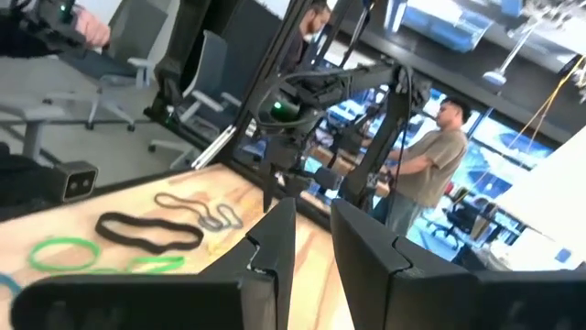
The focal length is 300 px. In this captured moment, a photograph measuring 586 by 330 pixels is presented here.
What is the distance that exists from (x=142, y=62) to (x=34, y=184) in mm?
2850

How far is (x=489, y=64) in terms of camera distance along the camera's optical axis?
3.938m

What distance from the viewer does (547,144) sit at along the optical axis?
12.714 feet

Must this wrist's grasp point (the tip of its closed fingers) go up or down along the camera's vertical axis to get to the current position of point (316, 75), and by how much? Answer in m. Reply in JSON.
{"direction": "up", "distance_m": 0.170}

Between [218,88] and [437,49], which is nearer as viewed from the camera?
[218,88]

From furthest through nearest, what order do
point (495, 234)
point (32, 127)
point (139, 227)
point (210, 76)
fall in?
point (495, 234)
point (210, 76)
point (32, 127)
point (139, 227)

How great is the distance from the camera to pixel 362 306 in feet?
0.251

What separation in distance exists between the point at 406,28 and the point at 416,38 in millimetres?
175

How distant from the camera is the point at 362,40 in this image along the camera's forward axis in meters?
4.097

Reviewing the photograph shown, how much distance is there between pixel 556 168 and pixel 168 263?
1.711ft

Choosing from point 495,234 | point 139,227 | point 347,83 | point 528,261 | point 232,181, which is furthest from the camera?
point 495,234

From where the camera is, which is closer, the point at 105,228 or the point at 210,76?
the point at 105,228

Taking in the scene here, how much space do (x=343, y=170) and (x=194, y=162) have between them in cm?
117.0

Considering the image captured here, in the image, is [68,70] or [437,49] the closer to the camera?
[68,70]

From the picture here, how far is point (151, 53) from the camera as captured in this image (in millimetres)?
3015

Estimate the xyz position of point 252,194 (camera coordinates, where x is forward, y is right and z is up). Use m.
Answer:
(0.733, -0.096, -0.076)

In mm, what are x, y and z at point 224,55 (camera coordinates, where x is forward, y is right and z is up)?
(2595, -580, 942)

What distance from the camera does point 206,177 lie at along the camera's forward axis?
2.285ft

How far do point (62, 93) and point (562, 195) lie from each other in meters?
3.375

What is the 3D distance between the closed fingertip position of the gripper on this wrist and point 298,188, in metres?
0.411

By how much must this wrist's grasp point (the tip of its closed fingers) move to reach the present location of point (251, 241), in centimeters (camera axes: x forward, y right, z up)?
(-3.8, -2.0, 0.0)

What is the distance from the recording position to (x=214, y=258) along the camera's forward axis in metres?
0.455

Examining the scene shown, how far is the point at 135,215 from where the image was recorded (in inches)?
17.76

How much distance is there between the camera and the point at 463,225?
158.90 inches

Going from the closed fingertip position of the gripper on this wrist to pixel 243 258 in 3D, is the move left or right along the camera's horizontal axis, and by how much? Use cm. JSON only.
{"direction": "left", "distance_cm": 2.1}

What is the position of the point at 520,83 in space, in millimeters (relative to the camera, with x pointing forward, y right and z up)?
(3916, 3039, 1057)

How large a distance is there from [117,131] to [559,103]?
5.162 meters
